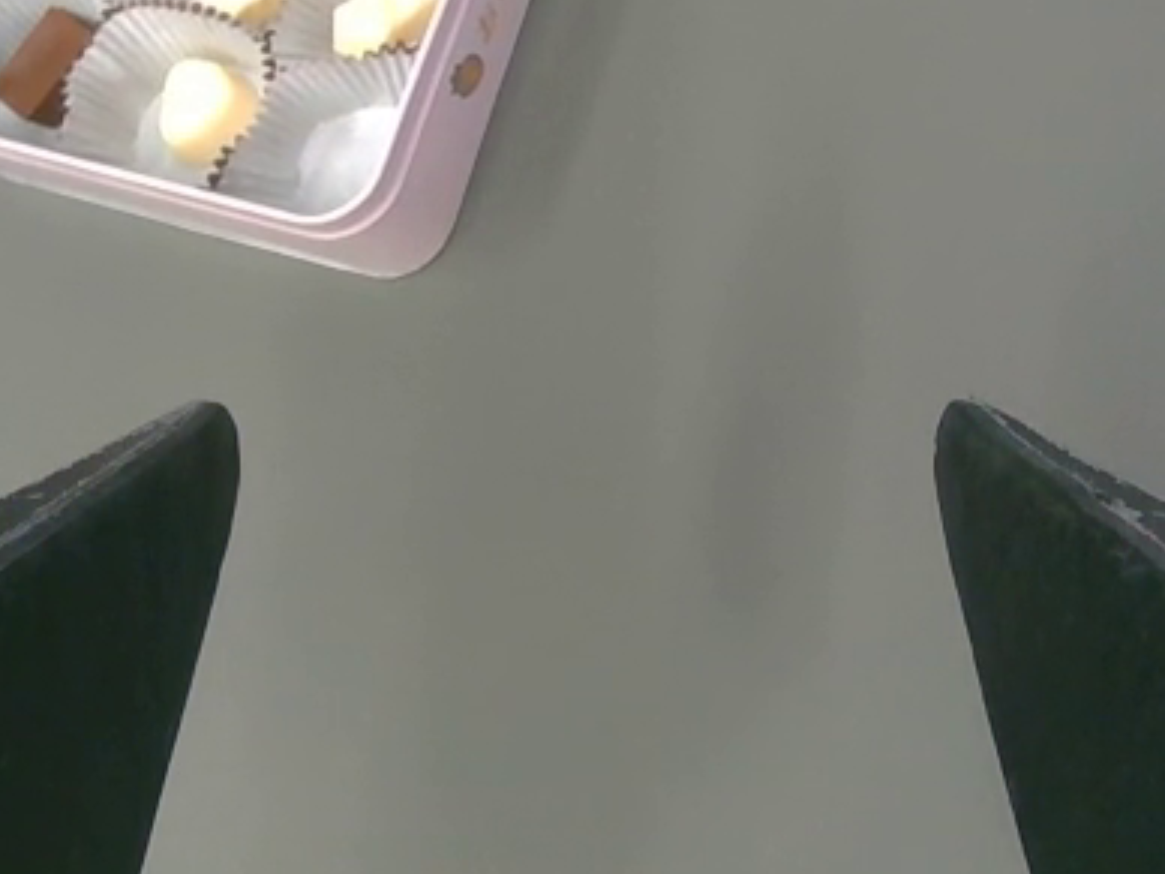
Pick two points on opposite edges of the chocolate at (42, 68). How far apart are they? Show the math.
Real span ≈ 3.7 cm
Opposite edges: (19, 115), (70, 13)
Apparent span = sqrt((70 - 19)^2 + (115 - 13)^2) = 114 px
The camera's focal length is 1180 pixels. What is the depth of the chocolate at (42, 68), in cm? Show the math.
Depth = focal length * real span / apparent span = 1180 * 3.7 / 114 = 38.3 cm
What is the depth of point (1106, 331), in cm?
31.6
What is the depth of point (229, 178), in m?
0.343
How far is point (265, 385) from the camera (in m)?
0.358
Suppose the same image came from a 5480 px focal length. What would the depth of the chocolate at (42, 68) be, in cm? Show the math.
Depth = focal length * real span / apparent span = 5480 * 3.7 / 114 = 177.9 cm
